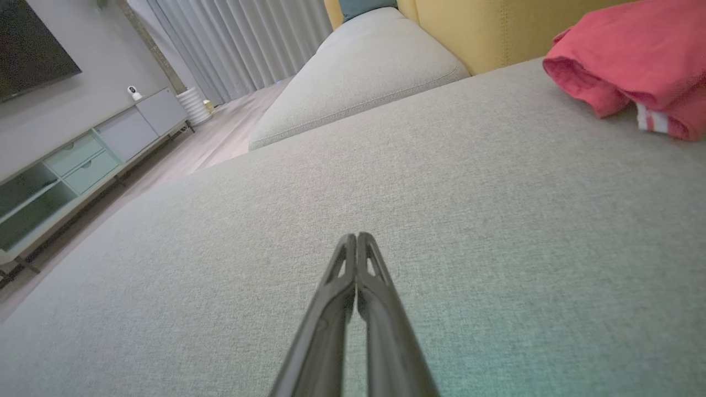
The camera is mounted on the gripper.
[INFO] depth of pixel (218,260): 0.244 m
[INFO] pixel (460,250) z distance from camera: 0.166 m
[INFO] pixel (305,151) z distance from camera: 0.350 m
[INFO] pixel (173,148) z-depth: 2.728 m
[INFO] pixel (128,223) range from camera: 0.413 m
